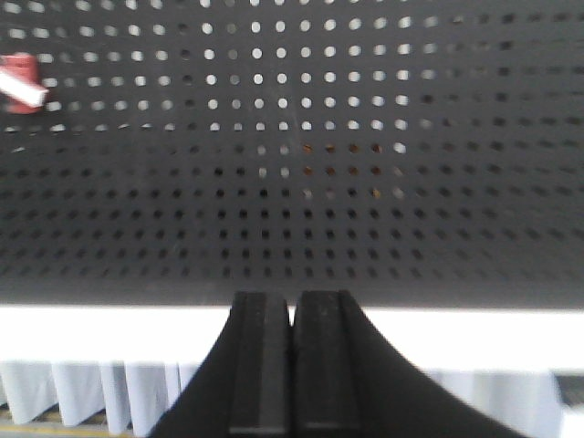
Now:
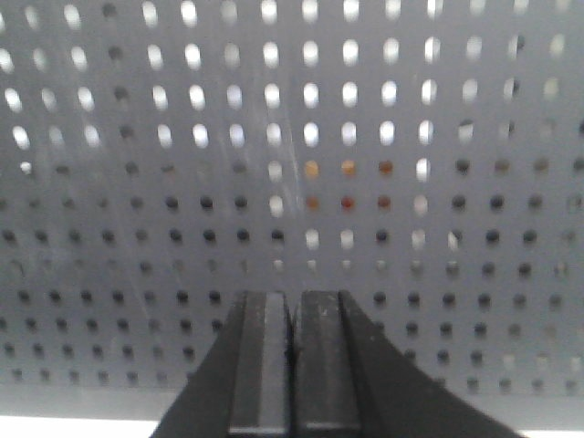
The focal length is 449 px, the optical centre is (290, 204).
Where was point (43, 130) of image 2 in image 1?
[135, 101]
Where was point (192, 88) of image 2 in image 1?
[233, 76]
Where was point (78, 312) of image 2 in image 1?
[152, 226]
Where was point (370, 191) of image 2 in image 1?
[343, 142]
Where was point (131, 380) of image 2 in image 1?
[185, 274]
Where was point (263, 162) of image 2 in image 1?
[276, 124]
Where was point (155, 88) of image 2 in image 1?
[209, 76]
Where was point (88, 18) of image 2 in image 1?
[168, 32]
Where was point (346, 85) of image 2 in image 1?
[328, 75]
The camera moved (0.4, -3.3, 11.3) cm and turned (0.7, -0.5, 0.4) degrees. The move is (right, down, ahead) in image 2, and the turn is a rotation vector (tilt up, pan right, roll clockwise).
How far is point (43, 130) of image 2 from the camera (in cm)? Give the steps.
Same point in image 1: (135, 101)
Lens distortion: small
Corrected for the turn = (135, 101) rotated by (-0.7, 0.5, -0.4) degrees = (139, 108)
Parallax in x = 139 - 43 = 96 px
Pixels from centre = 139 - 290 = -151 px
Depth = (focal length * move right - pixels from centre * move ahead) / parallax = (449 * 0.4 - (-151) * 11.3) / 96 = (179.6 - (-1706.3)) / 96 = 1885.9 / 96 = 19.6 cm
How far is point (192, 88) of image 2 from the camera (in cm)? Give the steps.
Same point in image 1: (233, 76)
Lens distortion: small
Corrected for the turn = (233, 76) rotated by (-0.7, 0.5, -0.4) degrees = (236, 82)
Parallax in x = 236 - 192 = 44 px
Pixels from centre = 236 - 290 = -54 px
Depth = (focal length * move right - pixels from centre * move ahead) / parallax = (449 * 0.4 - (-54) * 11.3) / 44 = (179.6 - (-610.2)) / 44 = 789.8 / 44 = 17.9 cm
